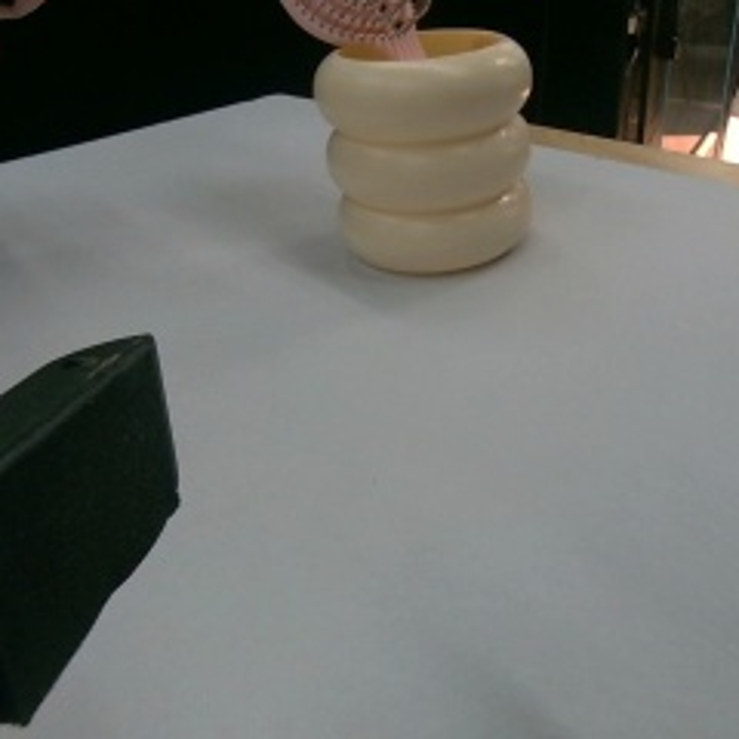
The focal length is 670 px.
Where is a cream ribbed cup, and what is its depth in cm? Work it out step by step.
Position in the image: (426, 149)
Edge pixels: (327, 150), (528, 150)
Apparent span = 528 - 327 = 201 px
Actual span ≈ 9.6 cm
Distance from the camera = focal length × actual span / apparent span = 670 × 9.6 / 201 = 32.0 cm
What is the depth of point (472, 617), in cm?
17.3
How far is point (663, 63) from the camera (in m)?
1.541
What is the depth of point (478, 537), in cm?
19.5
